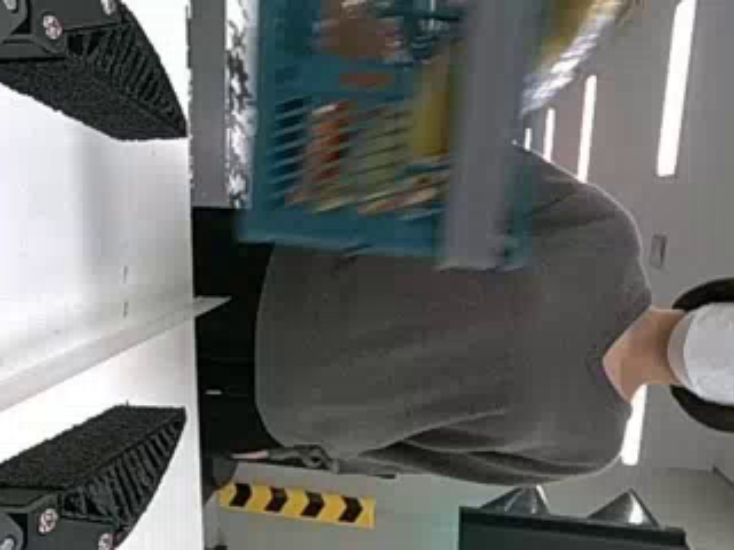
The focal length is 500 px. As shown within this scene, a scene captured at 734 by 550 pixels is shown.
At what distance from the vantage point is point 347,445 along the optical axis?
0.723 metres

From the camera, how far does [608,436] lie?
720 mm

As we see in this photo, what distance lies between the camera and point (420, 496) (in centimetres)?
254.2

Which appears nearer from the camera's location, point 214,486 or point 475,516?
point 475,516

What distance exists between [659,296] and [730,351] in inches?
140.18

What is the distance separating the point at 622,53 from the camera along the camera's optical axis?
482.8cm

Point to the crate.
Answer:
(363, 230)

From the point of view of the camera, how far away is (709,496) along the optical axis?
8.503ft

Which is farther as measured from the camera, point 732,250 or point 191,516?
point 732,250

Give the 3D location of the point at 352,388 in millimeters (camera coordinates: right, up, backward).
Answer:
(-20, -152, -668)

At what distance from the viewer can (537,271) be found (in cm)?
66.4

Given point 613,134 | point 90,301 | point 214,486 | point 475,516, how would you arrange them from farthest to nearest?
1. point 613,134
2. point 214,486
3. point 475,516
4. point 90,301

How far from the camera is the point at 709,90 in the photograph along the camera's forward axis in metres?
3.175

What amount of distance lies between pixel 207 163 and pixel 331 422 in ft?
5.872

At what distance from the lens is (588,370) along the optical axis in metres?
0.695

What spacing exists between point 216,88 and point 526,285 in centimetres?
201.1

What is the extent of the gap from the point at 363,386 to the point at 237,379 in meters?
0.184

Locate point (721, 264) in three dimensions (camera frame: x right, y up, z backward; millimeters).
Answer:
(2111, 62, -2937)
